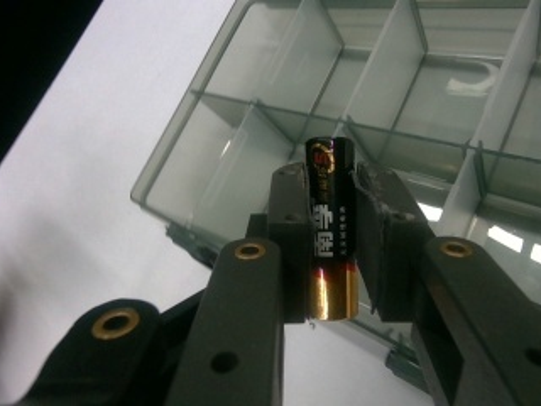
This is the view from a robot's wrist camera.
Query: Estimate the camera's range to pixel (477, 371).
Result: Approx. 4.9 cm
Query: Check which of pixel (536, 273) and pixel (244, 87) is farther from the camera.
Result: Pixel (244, 87)
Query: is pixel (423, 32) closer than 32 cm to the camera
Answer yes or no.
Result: Yes
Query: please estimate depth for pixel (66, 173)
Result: Approx. 31.6 cm
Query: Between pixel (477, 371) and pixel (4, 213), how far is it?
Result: Approx. 39.9 cm
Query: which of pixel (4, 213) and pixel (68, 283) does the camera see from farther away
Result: Pixel (4, 213)
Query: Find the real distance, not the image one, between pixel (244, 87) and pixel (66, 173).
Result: Approx. 18.6 cm
